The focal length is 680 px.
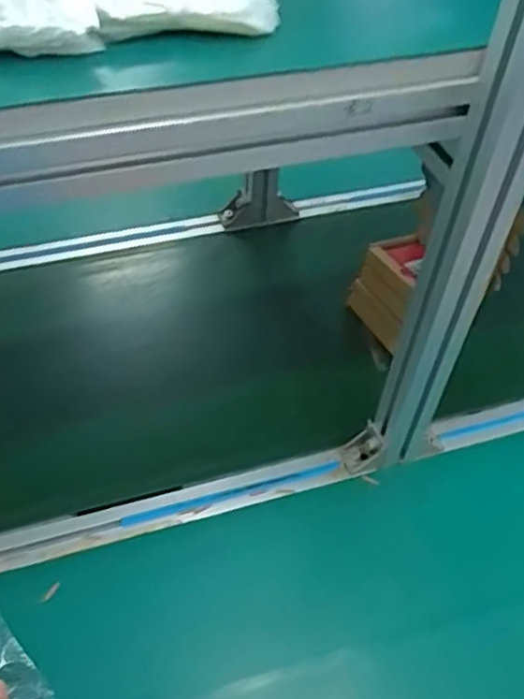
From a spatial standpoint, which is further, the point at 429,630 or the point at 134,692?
the point at 429,630

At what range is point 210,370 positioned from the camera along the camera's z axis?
2.825 ft

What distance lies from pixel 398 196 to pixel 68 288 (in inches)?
21.08

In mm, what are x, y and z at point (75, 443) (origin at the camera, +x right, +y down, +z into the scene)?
(-213, 108, 762)

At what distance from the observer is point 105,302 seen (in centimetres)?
90.1

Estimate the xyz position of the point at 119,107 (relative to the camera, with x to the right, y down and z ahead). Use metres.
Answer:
(-0.080, -0.134, 0.405)

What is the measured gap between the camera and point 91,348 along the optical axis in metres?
0.851

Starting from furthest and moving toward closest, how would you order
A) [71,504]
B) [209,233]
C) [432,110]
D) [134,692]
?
1. [209,233]
2. [71,504]
3. [134,692]
4. [432,110]

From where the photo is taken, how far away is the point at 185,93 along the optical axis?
41.9 centimetres

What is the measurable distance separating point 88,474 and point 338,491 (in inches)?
10.87

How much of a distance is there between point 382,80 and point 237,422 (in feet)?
1.427

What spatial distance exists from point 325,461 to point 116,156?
43.1 centimetres

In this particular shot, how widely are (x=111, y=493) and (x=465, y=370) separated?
1.437ft

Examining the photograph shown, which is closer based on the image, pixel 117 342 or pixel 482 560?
pixel 482 560

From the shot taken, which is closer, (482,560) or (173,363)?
(482,560)

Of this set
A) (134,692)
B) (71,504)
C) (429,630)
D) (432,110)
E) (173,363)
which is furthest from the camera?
(173,363)

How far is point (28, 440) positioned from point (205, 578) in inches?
10.49

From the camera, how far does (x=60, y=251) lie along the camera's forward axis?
963 mm

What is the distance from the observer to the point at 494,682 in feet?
1.908

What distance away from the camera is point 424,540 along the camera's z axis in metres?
0.689

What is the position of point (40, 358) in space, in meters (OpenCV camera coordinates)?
(-0.265, 0.014, 0.817)

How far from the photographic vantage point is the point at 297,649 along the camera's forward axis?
60.7 cm

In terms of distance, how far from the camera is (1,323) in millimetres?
851
